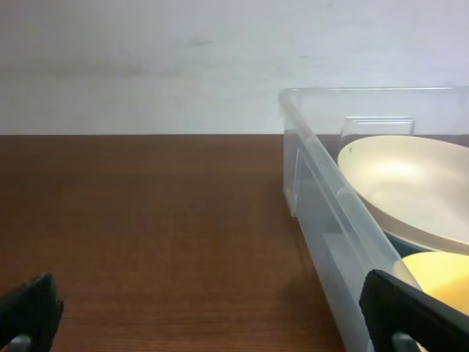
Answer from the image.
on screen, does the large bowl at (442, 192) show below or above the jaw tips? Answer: In the picture, the large bowl at (442, 192) is above the jaw tips.
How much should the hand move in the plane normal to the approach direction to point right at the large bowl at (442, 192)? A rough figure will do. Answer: Shift 11 in to the right and 4 in down.
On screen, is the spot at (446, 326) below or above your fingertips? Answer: The spot at (446, 326) appears below the fingertips in the photo.
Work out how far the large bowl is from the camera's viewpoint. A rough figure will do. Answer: Around 15 in.
